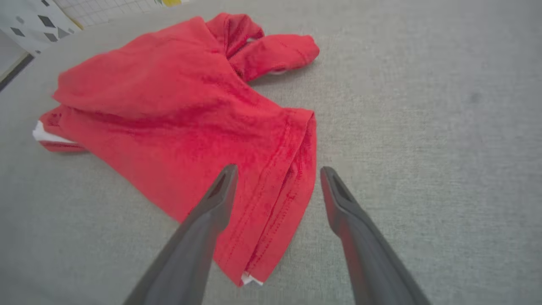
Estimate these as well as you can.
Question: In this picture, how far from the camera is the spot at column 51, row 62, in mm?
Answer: 378 mm

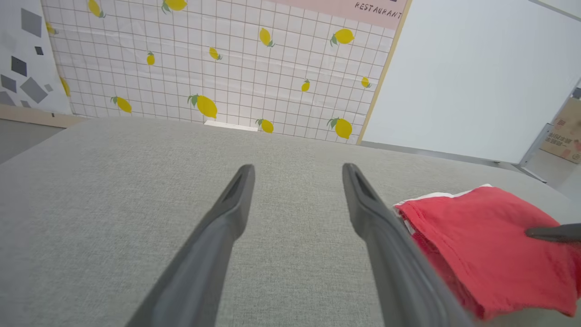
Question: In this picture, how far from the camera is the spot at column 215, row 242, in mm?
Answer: 68 mm

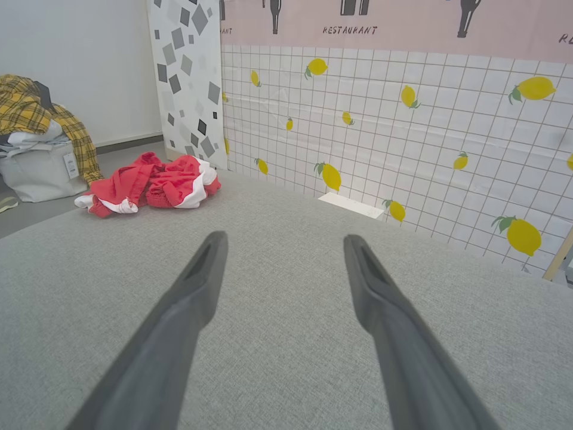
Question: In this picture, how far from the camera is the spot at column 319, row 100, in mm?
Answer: 987 mm

